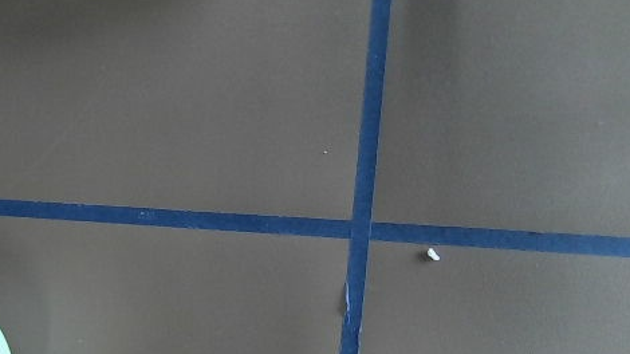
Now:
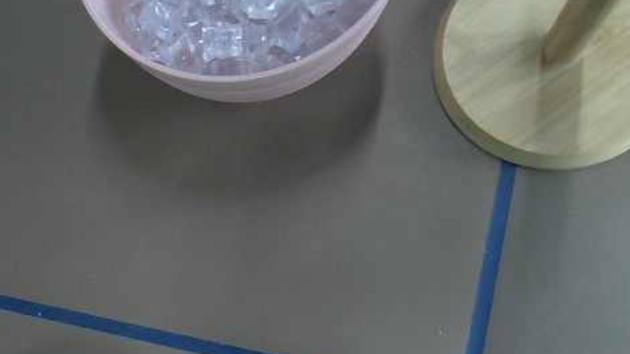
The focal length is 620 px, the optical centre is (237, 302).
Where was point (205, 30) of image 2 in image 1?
out of view
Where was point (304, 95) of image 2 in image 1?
out of view
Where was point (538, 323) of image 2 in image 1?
[434, 125]
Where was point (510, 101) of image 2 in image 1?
out of view
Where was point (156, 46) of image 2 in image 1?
out of view
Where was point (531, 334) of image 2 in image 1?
[427, 138]
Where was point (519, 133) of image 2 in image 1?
out of view
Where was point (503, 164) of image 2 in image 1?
out of view
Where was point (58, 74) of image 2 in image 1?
out of view
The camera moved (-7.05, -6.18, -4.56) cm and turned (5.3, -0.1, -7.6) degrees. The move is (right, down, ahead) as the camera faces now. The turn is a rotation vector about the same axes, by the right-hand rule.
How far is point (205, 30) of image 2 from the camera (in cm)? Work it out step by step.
Match in image 1: out of view, so can't triangulate
Depth by eye ≈ 41.5 cm
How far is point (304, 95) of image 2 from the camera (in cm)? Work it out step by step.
Match in image 1: out of view, so can't triangulate
Depth by eye ≈ 42.7 cm
